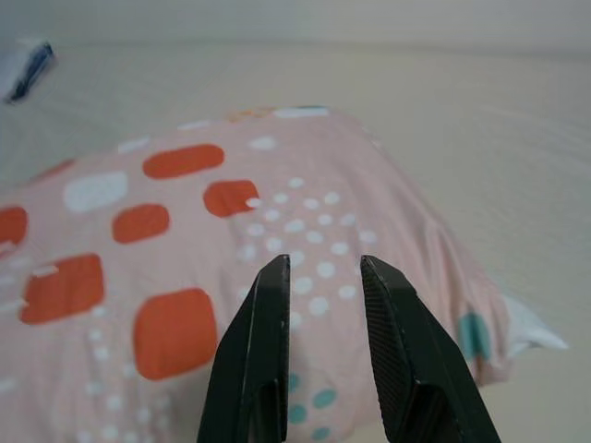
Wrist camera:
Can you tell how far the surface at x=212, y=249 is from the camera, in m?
0.28
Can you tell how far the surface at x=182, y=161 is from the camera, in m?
0.34
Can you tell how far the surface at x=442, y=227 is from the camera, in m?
0.30
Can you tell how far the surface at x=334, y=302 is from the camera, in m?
0.27
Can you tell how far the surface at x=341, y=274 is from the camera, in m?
0.28
